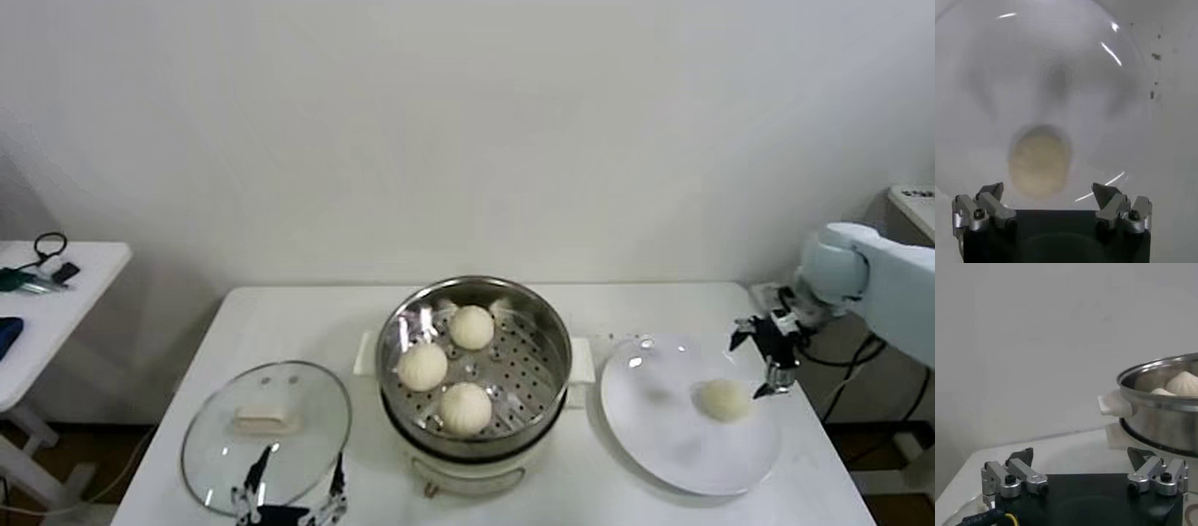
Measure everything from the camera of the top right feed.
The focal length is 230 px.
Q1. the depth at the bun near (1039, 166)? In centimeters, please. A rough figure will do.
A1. 33 centimeters.

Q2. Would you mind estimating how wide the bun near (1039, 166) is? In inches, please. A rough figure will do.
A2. 3 inches.

